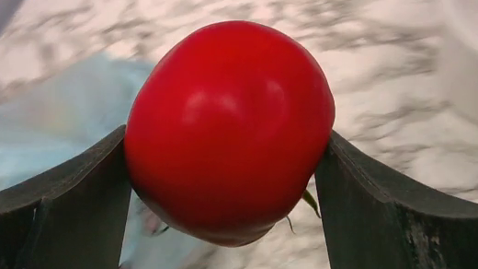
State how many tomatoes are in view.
One

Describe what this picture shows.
A shiny red tomato is held close to the camera between two dark gripper fingers, above a blurry white-and-grey marbled surface with something pale blue on the left.

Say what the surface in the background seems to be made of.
Marble, or something marble-patterned

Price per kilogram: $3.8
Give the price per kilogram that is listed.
$3.8

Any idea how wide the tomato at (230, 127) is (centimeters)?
Around 6.5 centimetres across.

